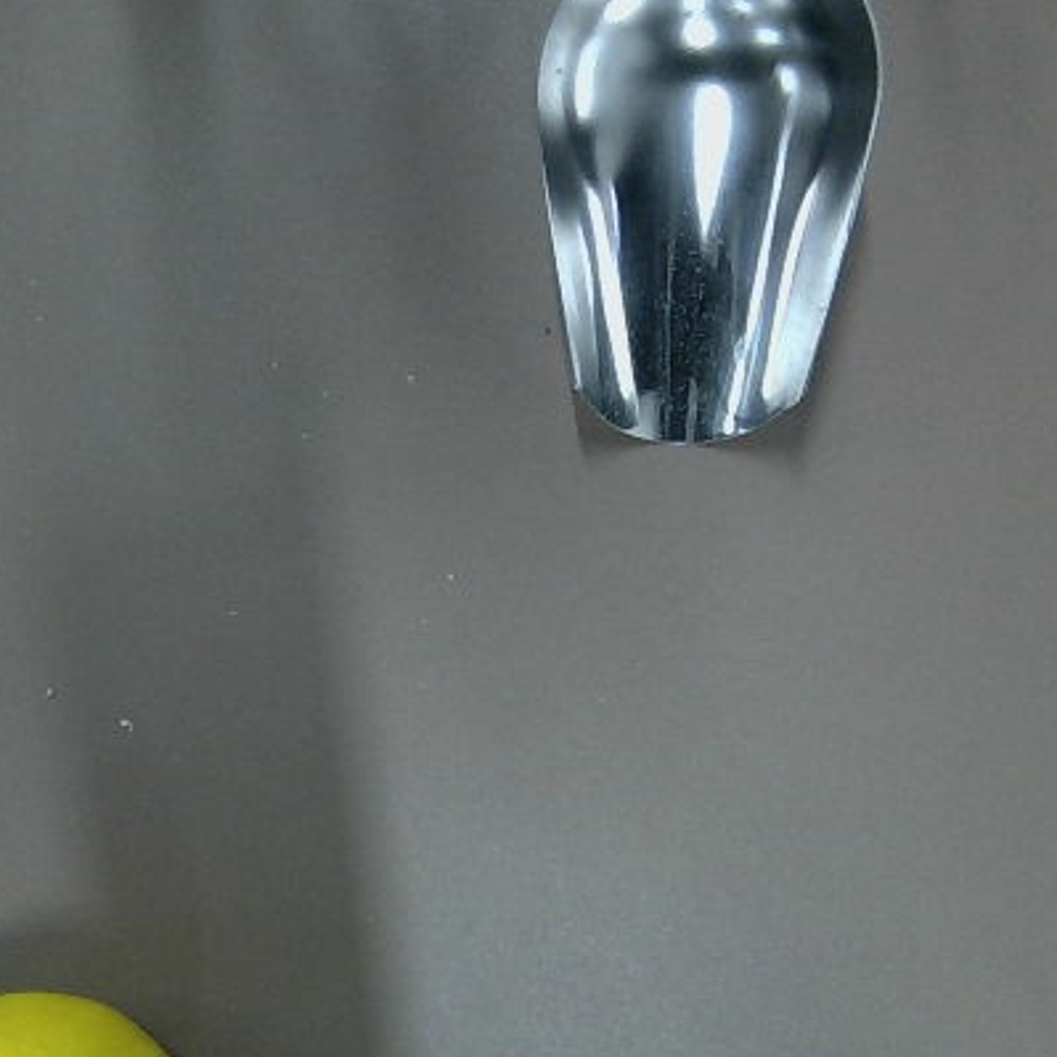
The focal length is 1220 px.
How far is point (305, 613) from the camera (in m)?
0.390
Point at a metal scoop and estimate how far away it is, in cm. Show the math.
Location: (708, 64)
Edges: (547, 190), (859, 190)
Size in pixels = 859 - 547 = 312 px
Actual size: about 9.1 cm
Depth = focal length * actual size / size in pixels = 1220 * 9.1 / 312 = 35.6 cm
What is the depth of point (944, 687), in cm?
38.1
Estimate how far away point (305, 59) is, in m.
0.387
